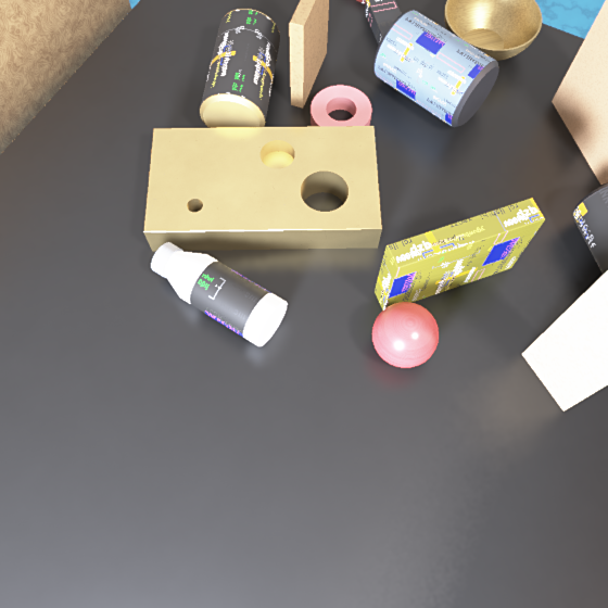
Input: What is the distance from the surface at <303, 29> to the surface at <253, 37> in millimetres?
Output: 74 millimeters
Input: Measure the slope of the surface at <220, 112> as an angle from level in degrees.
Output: 90°
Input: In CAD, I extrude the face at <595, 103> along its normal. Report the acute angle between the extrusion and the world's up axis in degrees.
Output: 90°
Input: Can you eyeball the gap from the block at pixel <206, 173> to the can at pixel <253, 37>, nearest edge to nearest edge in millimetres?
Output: 7 millimeters
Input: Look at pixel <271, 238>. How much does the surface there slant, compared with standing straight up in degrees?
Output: 0°
